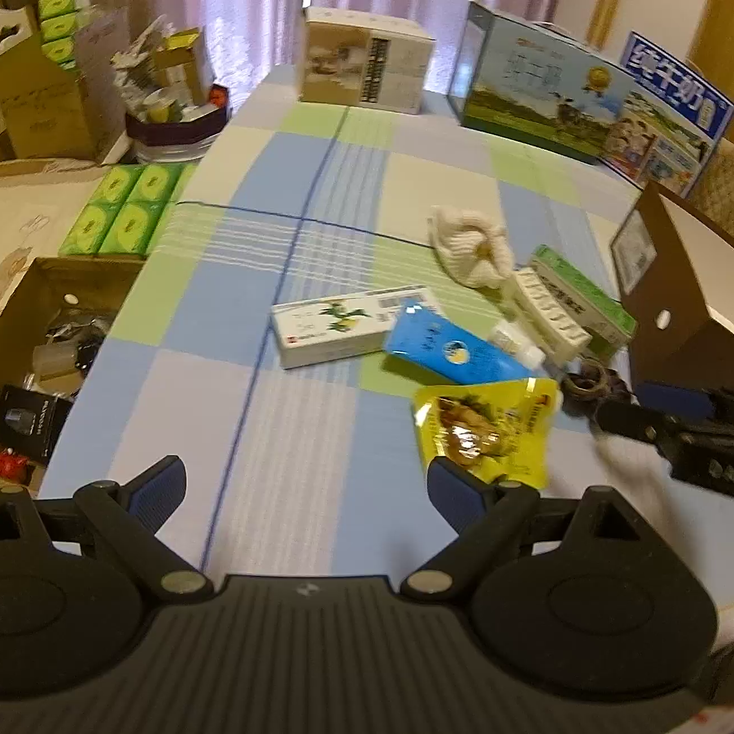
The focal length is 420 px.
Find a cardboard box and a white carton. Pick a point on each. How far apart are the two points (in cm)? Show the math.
Cardboard box: at (361, 60), depth ~ 47.4 cm
White carton: at (336, 327), depth ~ 28.8 cm
Offset in the image plane ~ 39.7 cm
Depth offset = 47.4 - 28.8 = 18.6 cm
Distance = sqrt(offset in the image plane**2 + depth offset**2) = sqrt(39.7**2 + 18.6**2) = 43.8 cm
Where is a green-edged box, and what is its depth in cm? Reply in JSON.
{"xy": [88, 233], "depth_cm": 60.9}
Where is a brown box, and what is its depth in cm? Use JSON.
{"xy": [100, 284], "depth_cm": 58.3}
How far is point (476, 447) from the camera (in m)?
0.25
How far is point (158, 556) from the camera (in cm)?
6.5
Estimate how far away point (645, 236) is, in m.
0.34
